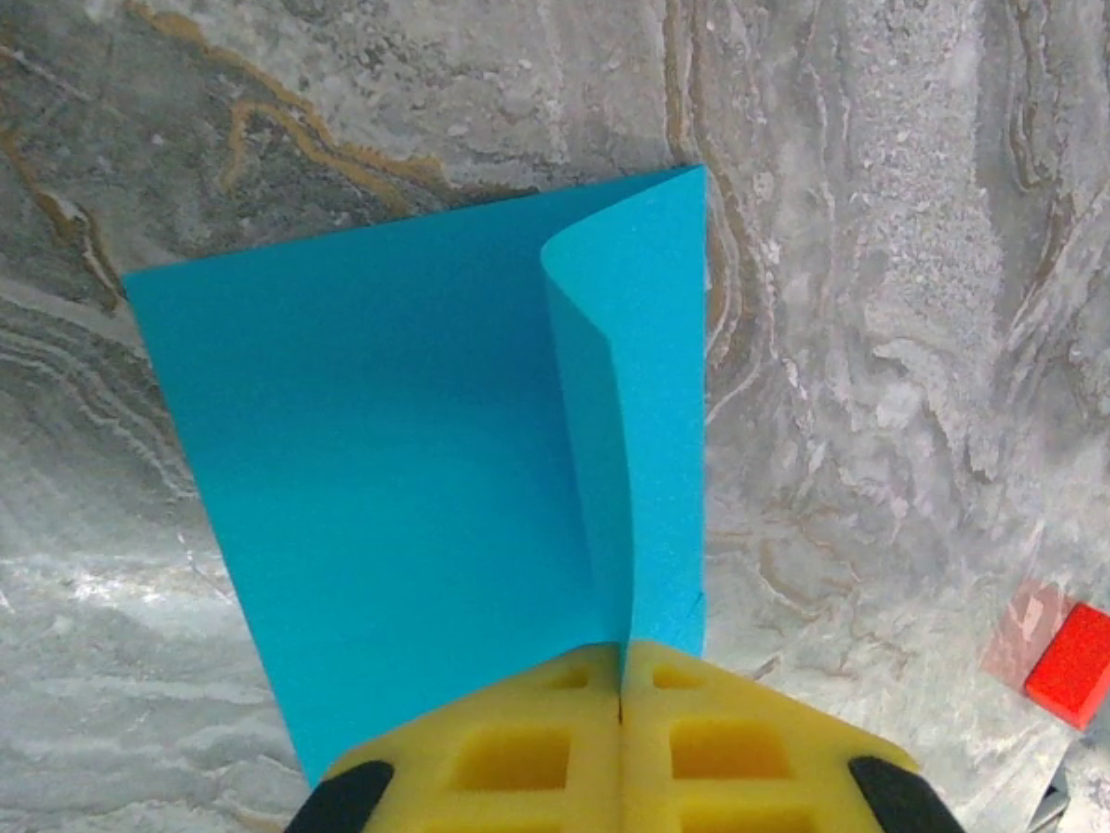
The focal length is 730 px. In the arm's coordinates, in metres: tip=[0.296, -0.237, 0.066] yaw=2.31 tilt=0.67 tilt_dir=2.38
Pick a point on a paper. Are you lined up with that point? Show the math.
Paper: at (436, 411)
Spot straight below the gripper: (449, 528)
Error right in the picture ≈ -0.001 m
Error up in the picture ≈ 0.023 m
Picture right, in the arm's axes = (cos(yaw), sin(yaw)) = (cos(2.31), sin(2.31)) = (-0.674, 0.739)
Picture up, in the arm's axes = (-sin(yaw), cos(yaw)) = (-0.739, -0.674)
Move = error right × picture right + error up × picture up = -0.001 × (-0.674, 0.739) + 0.023 × (-0.739, -0.674) = (-0.016, -0.016) m
Target = tip + move = (0.296, -0.237) + (-0.016, -0.016) = (0.280, -0.253) m
Distance to move = √((-0.016)² + (-0.016)²) = 0.023 m
Lined up (within 0.02 m)? 0.023 ≥ 0.02, so no
